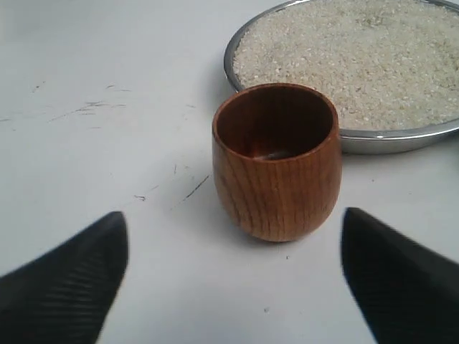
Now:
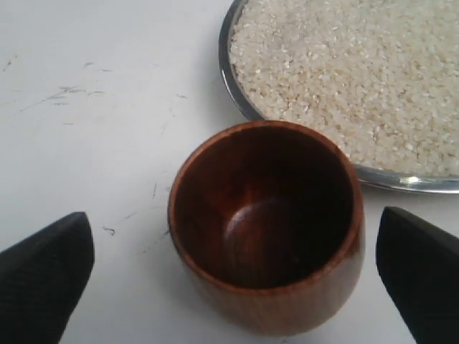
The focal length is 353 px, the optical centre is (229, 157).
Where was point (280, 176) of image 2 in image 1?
[279, 134]
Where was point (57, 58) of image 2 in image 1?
[82, 83]
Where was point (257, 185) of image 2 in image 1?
[263, 144]
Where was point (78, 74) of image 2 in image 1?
[101, 94]
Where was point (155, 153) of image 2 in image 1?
[173, 144]
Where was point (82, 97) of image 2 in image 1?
[107, 108]
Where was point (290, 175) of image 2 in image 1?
[287, 131]
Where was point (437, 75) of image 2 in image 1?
[381, 78]
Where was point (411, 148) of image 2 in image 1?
[367, 119]
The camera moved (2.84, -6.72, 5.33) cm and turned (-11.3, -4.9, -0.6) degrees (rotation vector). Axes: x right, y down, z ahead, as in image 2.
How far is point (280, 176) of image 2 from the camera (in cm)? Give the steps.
In image 1: (279, 134)
Lens distortion: small
Corrected for the turn = (279, 134) rotated by (11.3, 4.9, 0.6) degrees = (313, 62)
Parallax in y = 62 − 176 = -114 px
Pixels from centre = 62 − 157 = -95 px
Depth = (focal length × move down − pixels from centre × move ahead) ÷ parallax = (353 × (-6.72) − (-95) × 5.33) ÷ (-114) = (-2372.16 − (-506.35)) ÷ (-114) = -1865.81 ÷ (-114) = 16.4 cm
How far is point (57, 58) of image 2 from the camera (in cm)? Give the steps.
In image 1: (82, 83)
Lens distortion: small
Corrected for the turn = (82, 83) rotated by (11.3, 4.9, 0.6) degrees = (110, 8)
Parallax in x = 110 − 57 = 53 px
Pixels from centre = 110 − 229 = -119 px
Depth = (focal length × move right − pixels from centre × move ahead) ÷ parallax = (353 × 2.84 − (-119) × 5.33) ÷ 53 = (1002.52 − (-634.27)) ÷ 53 = 1636.79 ÷ 53 = 30.9 cm
